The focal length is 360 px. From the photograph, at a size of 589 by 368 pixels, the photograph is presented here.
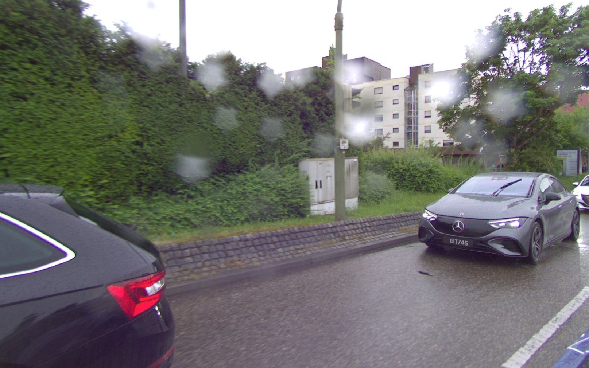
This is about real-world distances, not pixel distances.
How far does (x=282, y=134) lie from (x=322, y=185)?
1604 mm

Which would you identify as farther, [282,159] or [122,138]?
[282,159]

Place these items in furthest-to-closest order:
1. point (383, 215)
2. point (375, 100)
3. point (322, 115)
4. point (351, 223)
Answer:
point (375, 100) → point (322, 115) → point (383, 215) → point (351, 223)

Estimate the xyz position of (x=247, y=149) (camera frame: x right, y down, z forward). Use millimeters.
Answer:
(-1046, -734, 7975)

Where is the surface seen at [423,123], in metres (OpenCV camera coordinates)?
(24.25, -10.97, 68.31)

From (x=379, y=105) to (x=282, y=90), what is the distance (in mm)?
71928

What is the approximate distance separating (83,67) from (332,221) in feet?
16.7

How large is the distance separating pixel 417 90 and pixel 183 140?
7397cm

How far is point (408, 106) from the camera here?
68943 mm

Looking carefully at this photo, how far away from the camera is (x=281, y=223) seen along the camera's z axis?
7.01 metres

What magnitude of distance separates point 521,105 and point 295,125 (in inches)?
632

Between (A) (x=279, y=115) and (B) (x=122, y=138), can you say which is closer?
(B) (x=122, y=138)

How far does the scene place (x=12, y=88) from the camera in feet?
15.7

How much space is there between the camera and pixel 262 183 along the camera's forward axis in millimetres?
7622

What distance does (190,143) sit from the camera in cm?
667

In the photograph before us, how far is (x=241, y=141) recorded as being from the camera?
25.8 ft

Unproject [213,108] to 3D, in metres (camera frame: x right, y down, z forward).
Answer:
(-1.69, -1.51, 7.41)

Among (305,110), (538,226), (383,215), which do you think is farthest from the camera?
(305,110)

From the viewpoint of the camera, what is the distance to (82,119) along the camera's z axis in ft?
17.2

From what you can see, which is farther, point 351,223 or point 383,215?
point 383,215

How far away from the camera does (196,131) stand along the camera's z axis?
6.84 meters

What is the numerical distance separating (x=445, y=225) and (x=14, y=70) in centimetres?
711

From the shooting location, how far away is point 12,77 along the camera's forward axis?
4830mm
